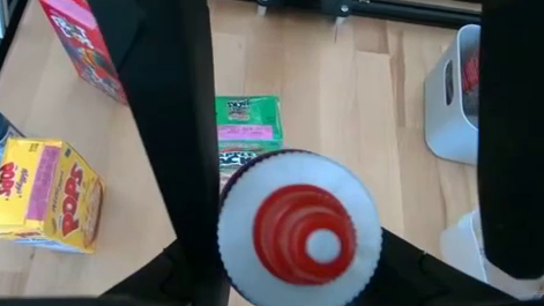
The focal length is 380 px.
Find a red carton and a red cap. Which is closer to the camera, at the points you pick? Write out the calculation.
Red carton: pixel (64, 4), depth ≈ 32.4 cm
Red cap: pixel (303, 225), depth ≈ 5.4 cm
Compare the depths: 5.4 < 32.4
Answer: red cap
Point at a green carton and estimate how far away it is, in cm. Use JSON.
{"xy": [248, 119], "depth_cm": 29.7}
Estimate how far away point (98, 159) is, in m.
0.403
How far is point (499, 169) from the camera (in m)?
0.071
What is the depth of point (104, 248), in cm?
36.9
